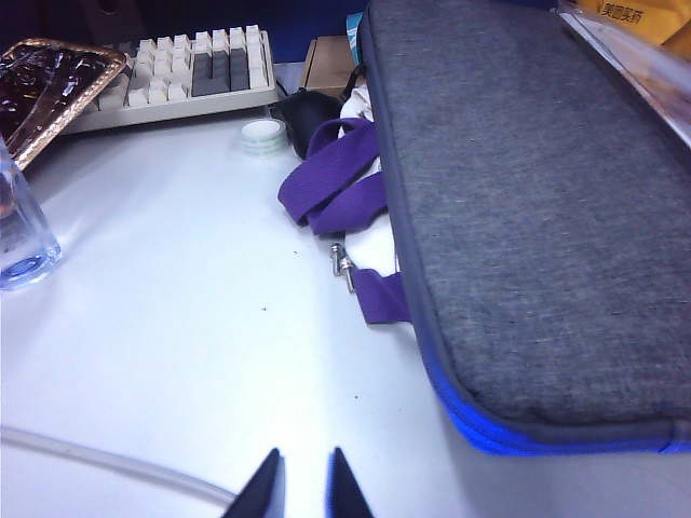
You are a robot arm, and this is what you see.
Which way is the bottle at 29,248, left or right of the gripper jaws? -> left
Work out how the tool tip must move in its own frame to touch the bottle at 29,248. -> 20.4 cm left; 8.1 cm down; 20.9 cm forward
